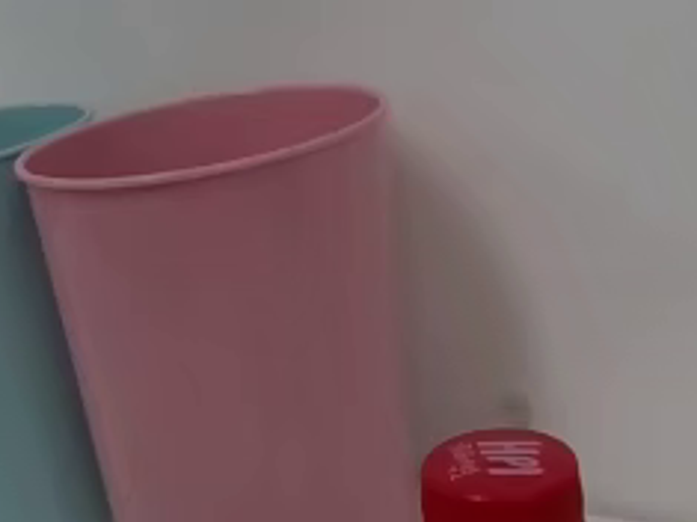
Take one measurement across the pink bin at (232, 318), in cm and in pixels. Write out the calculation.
Real size ~ 14.2 cm
Edge pixels: (86, 407), (394, 330)
Size in pixels = sqrt((394 - 86)**2 + (407 - 330)**2) = 317 px
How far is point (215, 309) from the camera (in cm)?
46.9
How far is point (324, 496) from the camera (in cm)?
51.0
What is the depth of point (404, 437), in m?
0.541
